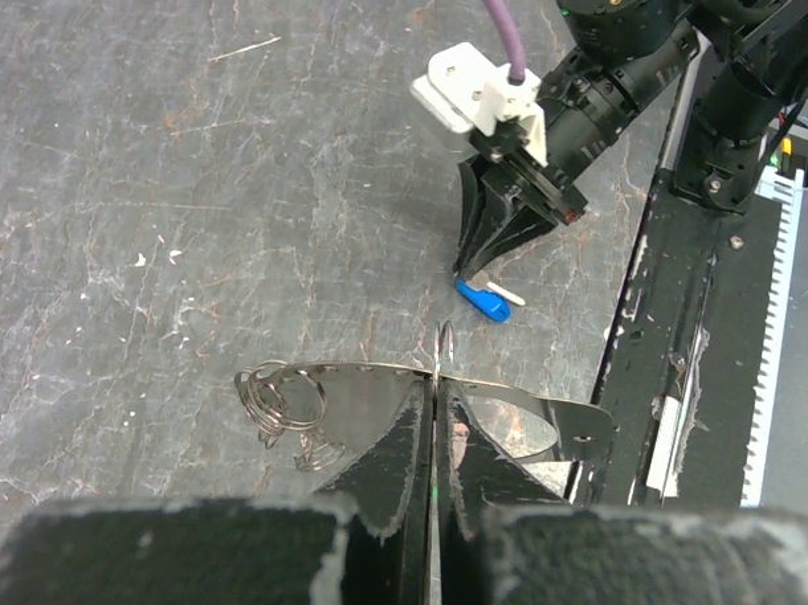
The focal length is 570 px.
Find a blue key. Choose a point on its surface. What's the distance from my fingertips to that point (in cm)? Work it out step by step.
Where the fingertips would meet: pixel (434, 391), depth ≈ 14.9 cm
Blue key: pixel (485, 301), depth ≈ 43.0 cm
Forward = object depth − fingertip depth = 43.0 − 14.9 = 28.1 cm
Right of the fingertips ≈ 3.4 cm
Down from the fingertips ≈ -3.3 cm
Total distance = √(forward² + right² + down²) = √(28.1² + 3.4² + (-3.3)²) = 28.5 cm
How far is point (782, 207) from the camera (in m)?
0.506
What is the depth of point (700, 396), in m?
0.423
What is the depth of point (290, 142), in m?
0.484
